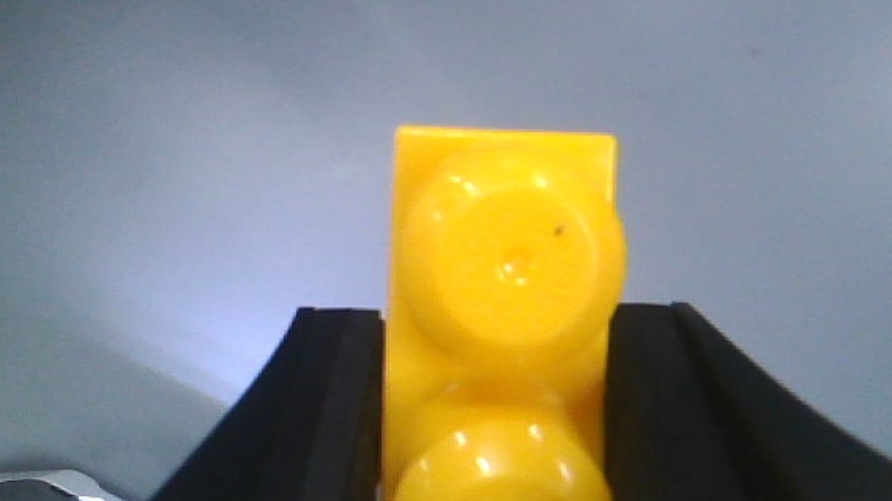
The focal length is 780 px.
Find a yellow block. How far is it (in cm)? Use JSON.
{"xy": [509, 252], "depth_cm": 9.5}
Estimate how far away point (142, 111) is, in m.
1.108
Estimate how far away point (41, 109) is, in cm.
108.8
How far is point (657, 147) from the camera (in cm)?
119.4
